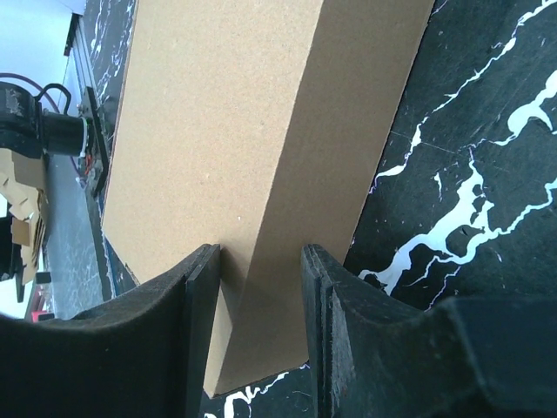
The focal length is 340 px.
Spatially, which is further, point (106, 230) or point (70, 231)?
point (70, 231)

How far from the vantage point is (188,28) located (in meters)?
0.174

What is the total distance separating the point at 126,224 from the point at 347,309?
193 millimetres

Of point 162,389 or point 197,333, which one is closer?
point 162,389

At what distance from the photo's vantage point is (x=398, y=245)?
152mm

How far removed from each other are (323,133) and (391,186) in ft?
0.151

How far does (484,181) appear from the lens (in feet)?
0.418

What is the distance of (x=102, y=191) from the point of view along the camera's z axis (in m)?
0.501

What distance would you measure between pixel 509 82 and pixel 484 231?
55 mm

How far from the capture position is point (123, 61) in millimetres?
450

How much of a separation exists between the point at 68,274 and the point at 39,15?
50.0 cm

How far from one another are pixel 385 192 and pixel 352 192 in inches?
0.66

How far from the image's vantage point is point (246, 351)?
149 millimetres

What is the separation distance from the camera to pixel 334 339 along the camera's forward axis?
8.2 cm

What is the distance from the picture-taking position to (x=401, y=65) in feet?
0.477

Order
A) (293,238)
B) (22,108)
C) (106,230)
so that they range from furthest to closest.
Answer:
(22,108), (106,230), (293,238)

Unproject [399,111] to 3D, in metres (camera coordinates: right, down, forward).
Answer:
(0.054, -0.045, 0.154)

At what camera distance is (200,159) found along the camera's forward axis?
15.9 centimetres

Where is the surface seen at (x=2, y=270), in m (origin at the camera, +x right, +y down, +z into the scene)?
(-1.043, 0.219, 1.274)

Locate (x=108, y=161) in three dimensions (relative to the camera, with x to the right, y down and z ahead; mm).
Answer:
(-248, -74, 494)

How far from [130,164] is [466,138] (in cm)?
19.5

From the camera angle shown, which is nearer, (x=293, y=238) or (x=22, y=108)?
(x=293, y=238)

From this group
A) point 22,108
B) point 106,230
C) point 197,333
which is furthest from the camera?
point 22,108
